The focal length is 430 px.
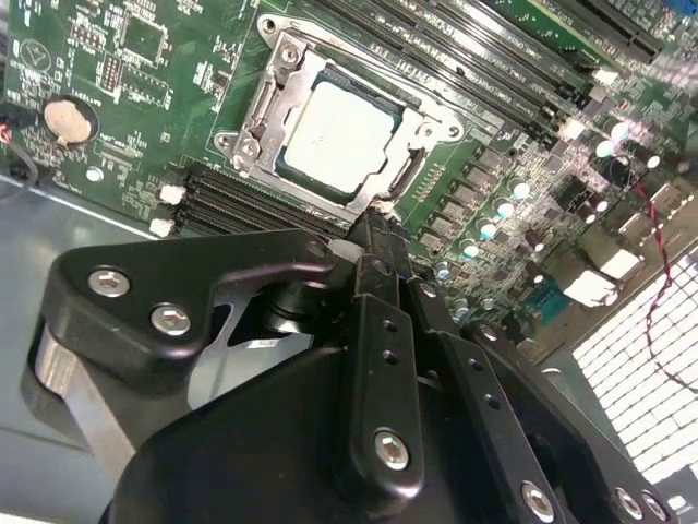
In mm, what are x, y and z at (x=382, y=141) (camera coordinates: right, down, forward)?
(16, -55, 199)

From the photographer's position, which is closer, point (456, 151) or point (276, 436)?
point (276, 436)

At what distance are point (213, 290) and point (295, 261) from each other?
2.5cm

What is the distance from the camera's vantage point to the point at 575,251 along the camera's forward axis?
0.230m

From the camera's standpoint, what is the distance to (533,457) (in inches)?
2.88

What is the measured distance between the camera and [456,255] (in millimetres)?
244

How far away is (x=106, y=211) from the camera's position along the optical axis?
8.85 inches

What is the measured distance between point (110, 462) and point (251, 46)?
6.68 inches

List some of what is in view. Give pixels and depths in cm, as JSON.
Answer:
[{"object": "cpu", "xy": [333, 131], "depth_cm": 19.5}, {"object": "board", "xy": [121, 66], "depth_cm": 18.7}]

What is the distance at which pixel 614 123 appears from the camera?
0.196m

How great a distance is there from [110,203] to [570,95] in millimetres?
228

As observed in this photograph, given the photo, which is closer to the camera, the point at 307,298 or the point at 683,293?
the point at 307,298

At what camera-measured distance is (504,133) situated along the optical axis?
8.02 inches

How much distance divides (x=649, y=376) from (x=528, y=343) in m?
0.064

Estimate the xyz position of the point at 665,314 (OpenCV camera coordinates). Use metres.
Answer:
(0.147, 0.025, 0.197)

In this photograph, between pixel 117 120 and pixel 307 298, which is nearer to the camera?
pixel 307 298

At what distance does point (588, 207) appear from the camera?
21.9 cm

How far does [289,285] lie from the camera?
0.104 m
